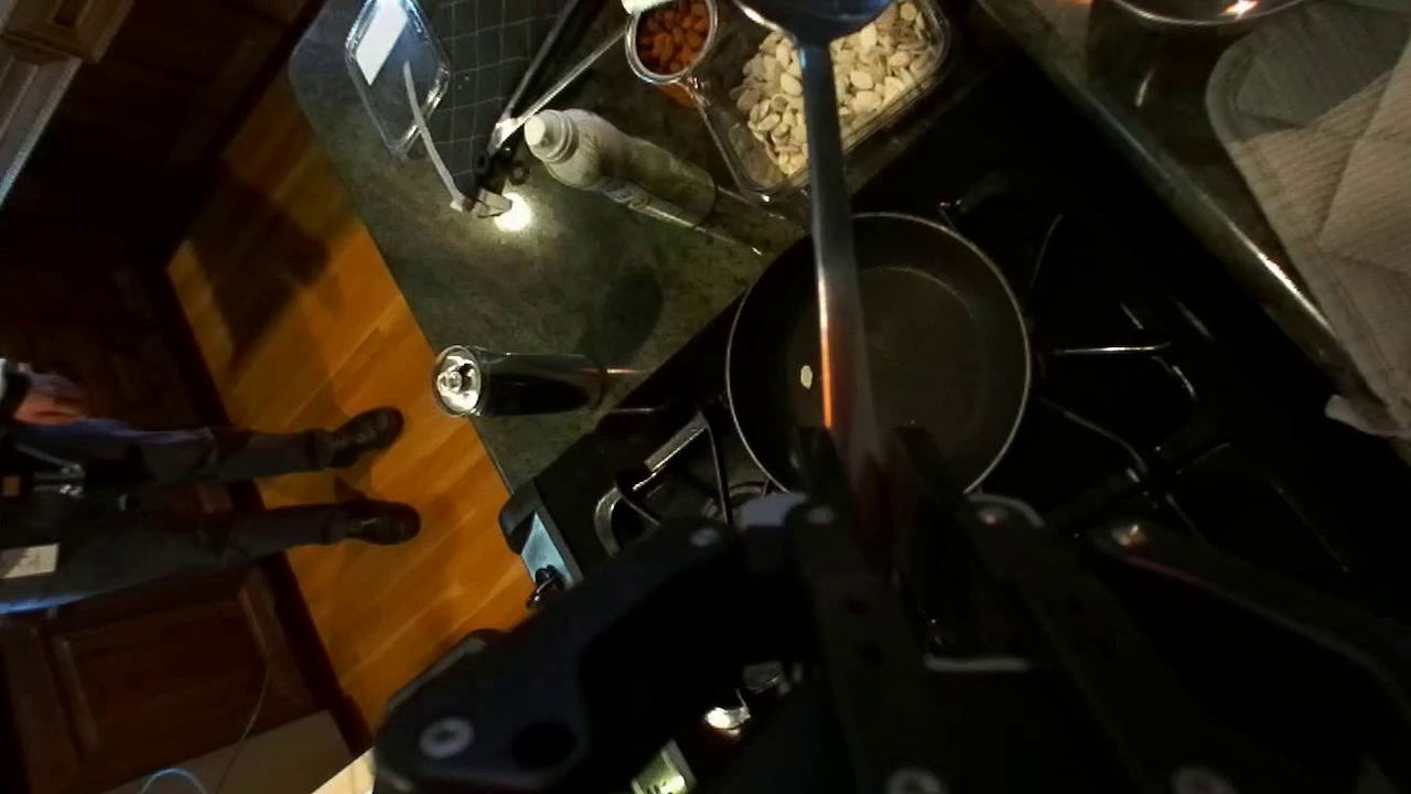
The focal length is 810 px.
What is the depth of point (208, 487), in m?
2.25
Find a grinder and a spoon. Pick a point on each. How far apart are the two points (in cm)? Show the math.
Grinder: at (529, 383), depth ≈ 66.5 cm
Spoon: at (835, 243), depth ≈ 15.9 cm
Difference across the image ≈ 17.5 cm
Depth difference = 66.5 - 15.9 = 50.6 cm
Straight-line distance = √(difference across the image² + depth difference²) = √(17.5² + 50.6²) = 53.5 cm
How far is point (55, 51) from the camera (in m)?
1.61
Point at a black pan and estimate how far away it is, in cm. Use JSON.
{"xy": [937, 342], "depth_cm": 54.0}
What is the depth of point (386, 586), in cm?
211.6
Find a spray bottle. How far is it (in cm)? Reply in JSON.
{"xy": [627, 171], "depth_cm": 57.7}
